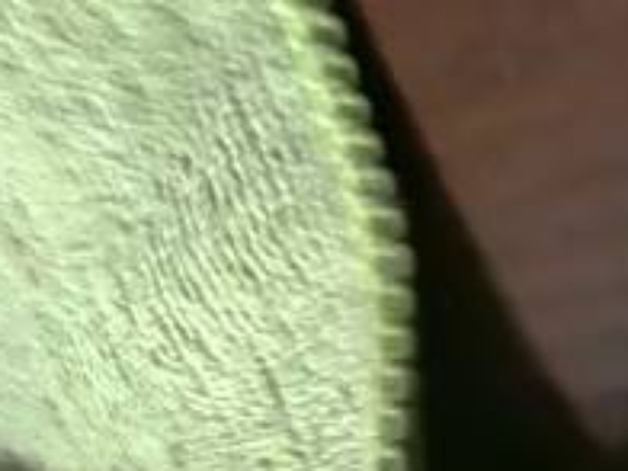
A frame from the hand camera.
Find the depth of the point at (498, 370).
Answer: 7.4 cm
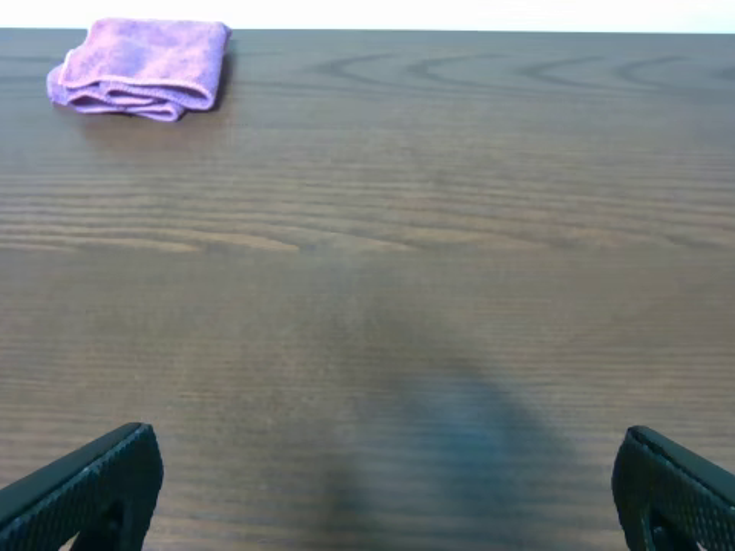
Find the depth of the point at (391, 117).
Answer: 42.3 cm
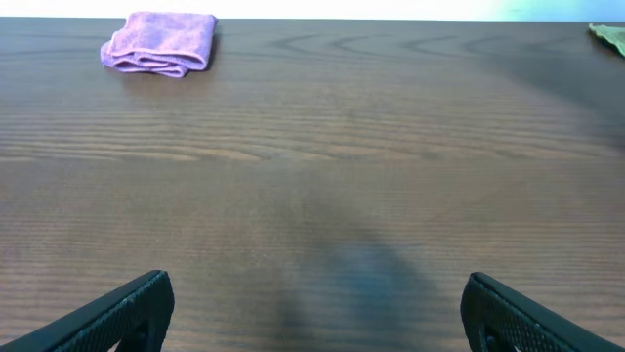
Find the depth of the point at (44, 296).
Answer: 21.7 cm
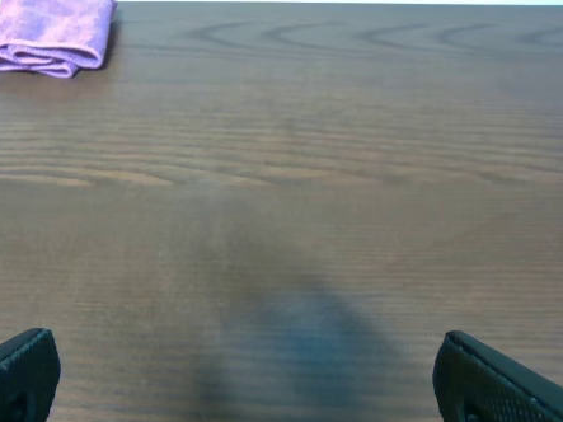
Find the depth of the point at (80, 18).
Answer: 41.1 cm
